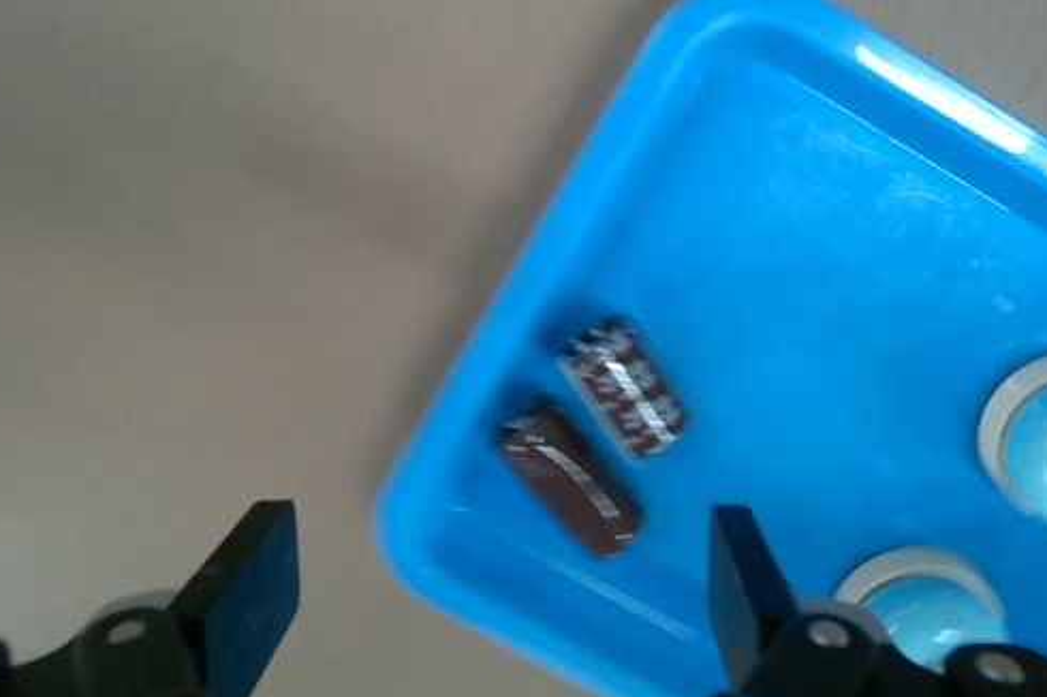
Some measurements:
camera to the dark brown capacitor near (x=573, y=475) distance pls
Round it.
around 12 inches
camera to the patterned capacitor near (x=629, y=381) distance pls
Round it.
around 12 inches
What gripper opening do I need for the patterned capacitor near (x=629, y=381)? Round it.
around 1 inch
how long the patterned capacitor near (x=629, y=381) is? Round it.
around 2 inches
